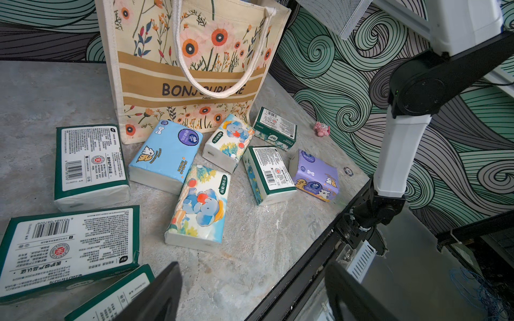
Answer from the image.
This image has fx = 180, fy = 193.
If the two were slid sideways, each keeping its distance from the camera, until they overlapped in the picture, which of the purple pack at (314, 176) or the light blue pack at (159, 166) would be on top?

The light blue pack.

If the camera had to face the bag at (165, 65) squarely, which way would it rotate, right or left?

Left.

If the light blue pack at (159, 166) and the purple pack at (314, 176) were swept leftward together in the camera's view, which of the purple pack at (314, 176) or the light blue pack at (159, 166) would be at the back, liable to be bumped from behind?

The purple pack.

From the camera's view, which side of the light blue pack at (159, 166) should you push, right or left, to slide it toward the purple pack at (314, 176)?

Left.

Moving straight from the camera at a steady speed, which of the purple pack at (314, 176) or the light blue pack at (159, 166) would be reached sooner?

The light blue pack.

